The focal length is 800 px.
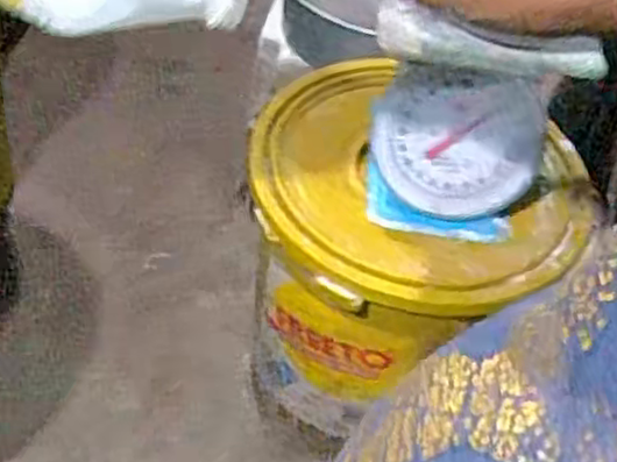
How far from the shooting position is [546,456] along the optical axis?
0.287 metres

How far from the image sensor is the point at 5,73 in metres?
1.449

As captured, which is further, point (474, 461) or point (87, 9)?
point (87, 9)

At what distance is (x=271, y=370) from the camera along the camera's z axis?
1315 millimetres

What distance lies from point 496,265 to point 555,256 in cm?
6.8

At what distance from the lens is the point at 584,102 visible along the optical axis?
3.721 ft

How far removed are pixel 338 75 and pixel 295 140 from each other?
13.5 cm

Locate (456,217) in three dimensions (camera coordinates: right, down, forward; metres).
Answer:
(0.185, -0.019, 1.056)

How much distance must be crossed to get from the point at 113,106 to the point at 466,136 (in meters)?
0.856

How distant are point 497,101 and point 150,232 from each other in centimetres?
90.9

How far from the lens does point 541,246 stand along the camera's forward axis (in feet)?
3.444

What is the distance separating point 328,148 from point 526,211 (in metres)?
0.273

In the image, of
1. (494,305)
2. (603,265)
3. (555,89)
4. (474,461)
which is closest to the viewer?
(603,265)

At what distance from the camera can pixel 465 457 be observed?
1.012 ft

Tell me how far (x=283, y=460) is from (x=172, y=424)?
20.3 cm

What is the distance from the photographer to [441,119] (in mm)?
1015

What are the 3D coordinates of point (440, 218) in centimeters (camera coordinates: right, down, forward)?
(16.5, -1.8, 105.4)

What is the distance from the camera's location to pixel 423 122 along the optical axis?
100.9 cm

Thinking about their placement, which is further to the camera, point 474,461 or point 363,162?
point 363,162

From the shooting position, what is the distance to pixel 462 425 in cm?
31.6

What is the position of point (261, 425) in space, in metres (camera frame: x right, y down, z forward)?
(-0.088, 0.346, 1.471)

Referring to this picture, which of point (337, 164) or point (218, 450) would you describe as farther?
point (218, 450)

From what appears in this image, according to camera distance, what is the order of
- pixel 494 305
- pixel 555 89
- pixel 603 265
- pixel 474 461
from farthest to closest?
pixel 555 89
pixel 494 305
pixel 474 461
pixel 603 265
